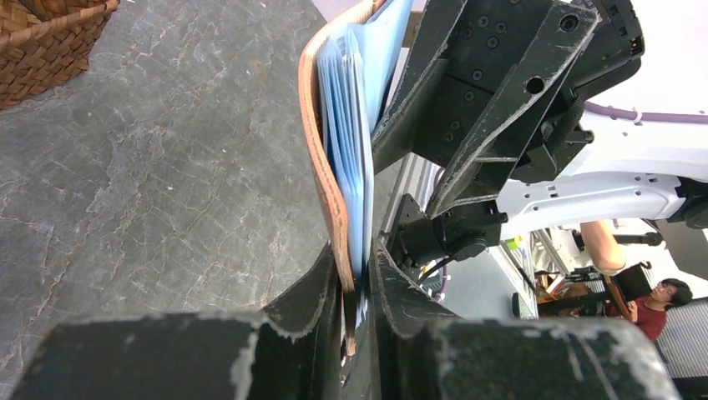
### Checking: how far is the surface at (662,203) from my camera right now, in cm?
About 39.2 centimetres.

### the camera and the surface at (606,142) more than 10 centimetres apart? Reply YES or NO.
YES.

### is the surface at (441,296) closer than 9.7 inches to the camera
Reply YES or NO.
NO.

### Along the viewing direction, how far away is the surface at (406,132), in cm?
About 19.1 centimetres.

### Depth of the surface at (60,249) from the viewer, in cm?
About 22.0 centimetres.

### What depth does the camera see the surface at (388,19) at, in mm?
About 127 millimetres.

